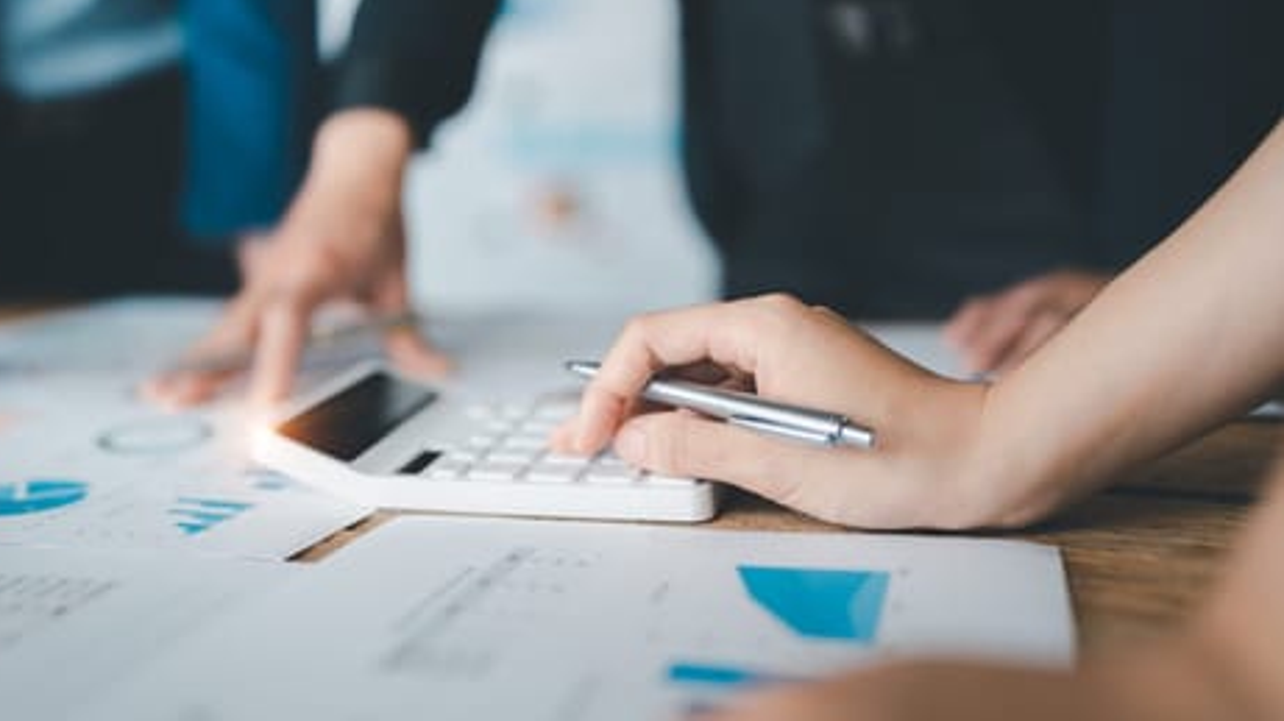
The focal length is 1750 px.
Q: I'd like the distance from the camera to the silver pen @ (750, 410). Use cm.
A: approx. 65.2 cm
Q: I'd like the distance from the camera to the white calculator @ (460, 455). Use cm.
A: approx. 71.9 cm
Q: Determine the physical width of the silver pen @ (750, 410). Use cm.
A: approx. 1.2 cm
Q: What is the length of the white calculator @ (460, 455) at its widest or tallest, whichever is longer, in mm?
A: approx. 188 mm
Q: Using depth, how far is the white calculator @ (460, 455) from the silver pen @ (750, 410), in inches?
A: approx. 5.2 in
